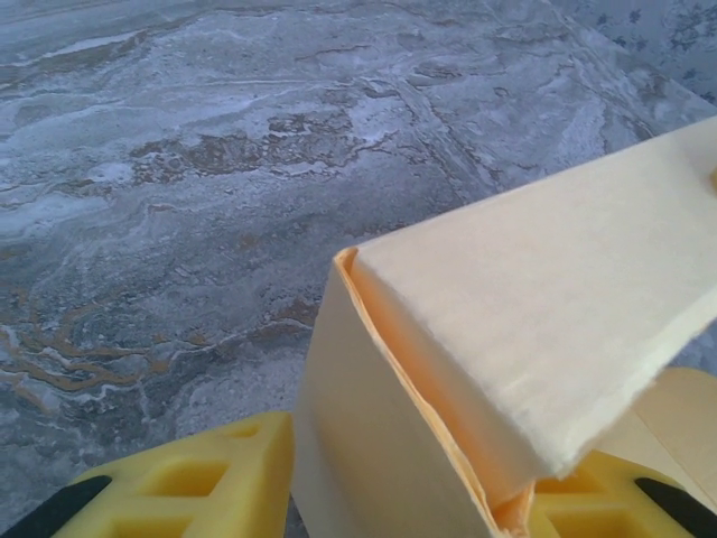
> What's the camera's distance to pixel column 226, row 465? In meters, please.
0.068m
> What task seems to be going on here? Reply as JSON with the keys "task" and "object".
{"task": "handling a box, possibly opening or closing its flap", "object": "cream paper or card box"}
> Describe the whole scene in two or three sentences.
A pale cream box or carton, apparently made of paper or card, is seen close up with a flap folded over its top. Yellow gripper fingers with dark parts show at the bottom left and bottom right. Behind is a grey-blue, marble-patterned surface with brown veins, and a different speckled patch shows in the top right corner.
